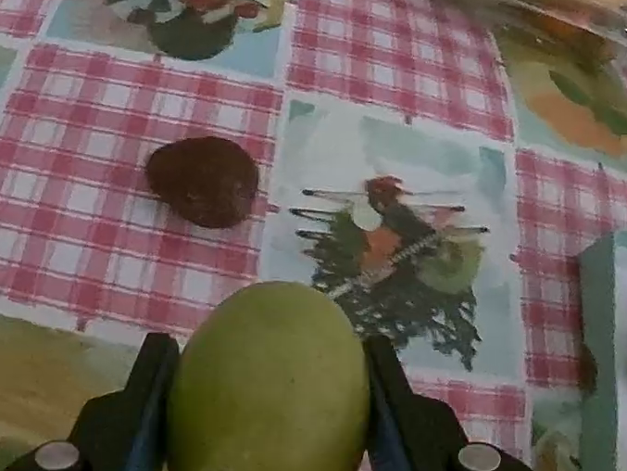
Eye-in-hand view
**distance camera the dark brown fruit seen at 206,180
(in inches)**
8.4

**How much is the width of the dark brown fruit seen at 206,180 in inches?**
1.7

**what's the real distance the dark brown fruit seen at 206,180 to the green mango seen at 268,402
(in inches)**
5.1

